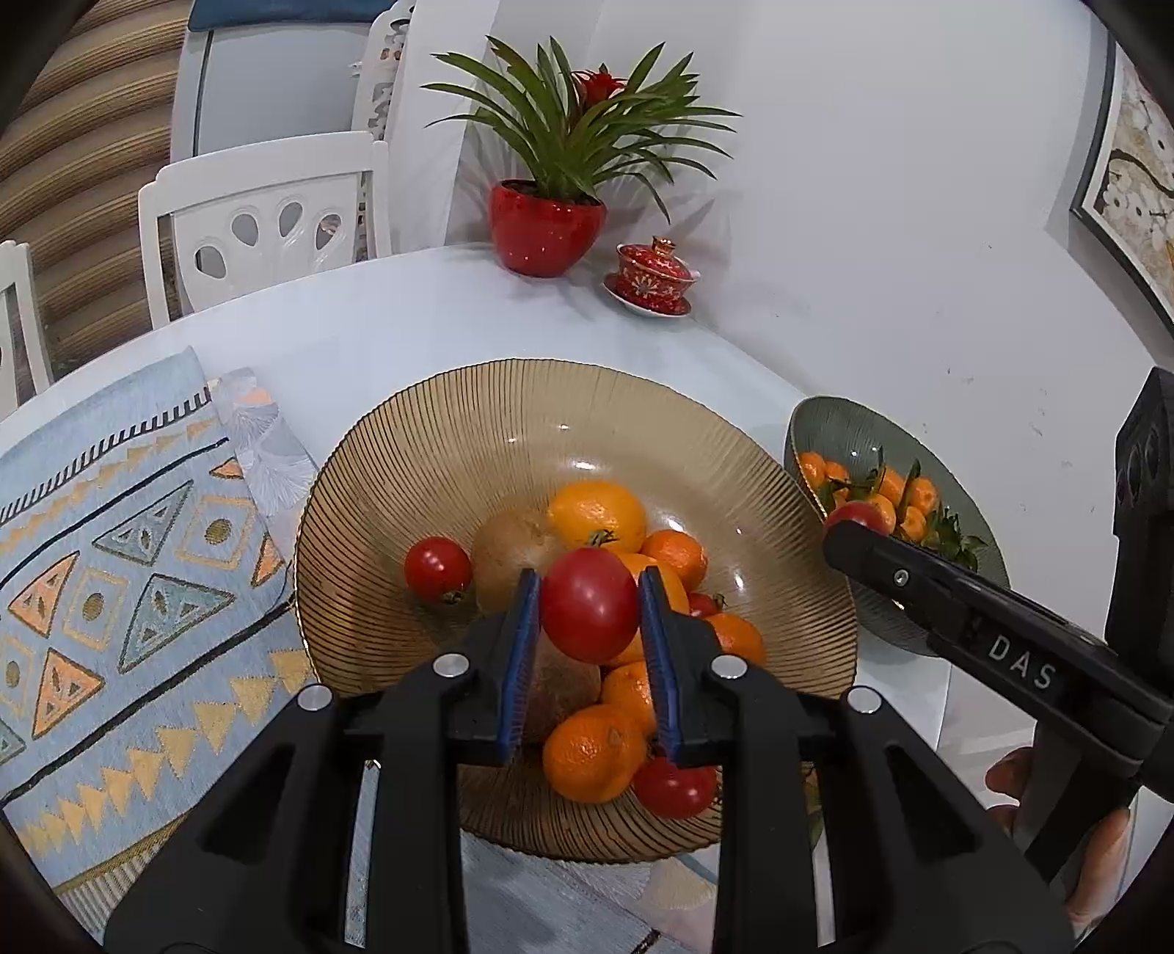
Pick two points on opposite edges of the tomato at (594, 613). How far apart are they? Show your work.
True size ≈ 3.0 cm
Opposite edges: (559, 559), (620, 651)
Apparent size = √((620 − 559)² + (651 − 559)²) = 110 px
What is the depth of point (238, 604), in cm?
16.9
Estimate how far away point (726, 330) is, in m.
0.579
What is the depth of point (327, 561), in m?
0.165
